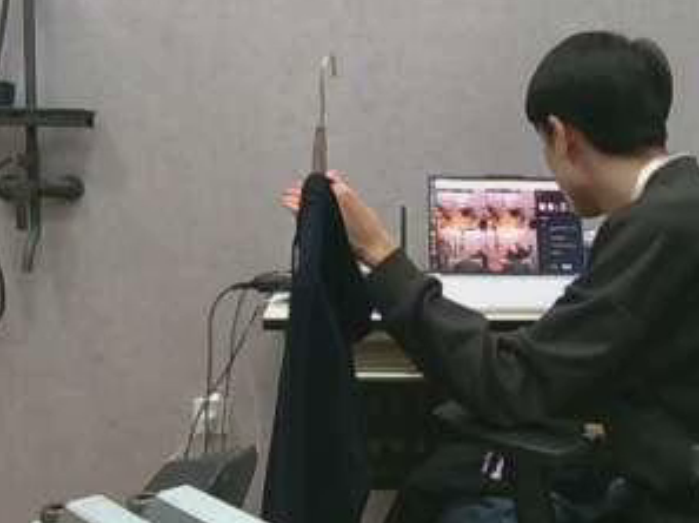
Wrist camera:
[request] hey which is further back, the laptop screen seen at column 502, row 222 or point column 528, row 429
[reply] I think the laptop screen seen at column 502, row 222.
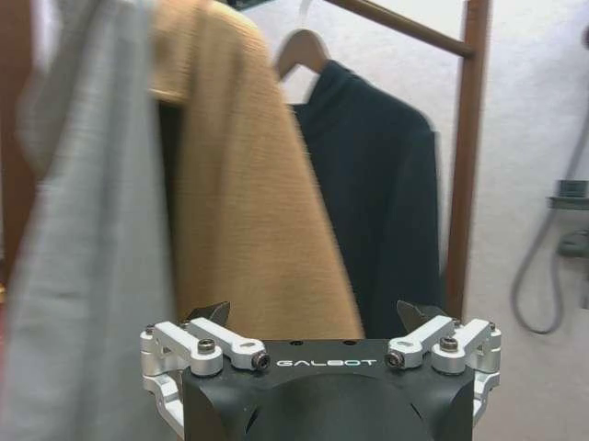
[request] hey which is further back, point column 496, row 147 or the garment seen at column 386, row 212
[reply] I think point column 496, row 147.
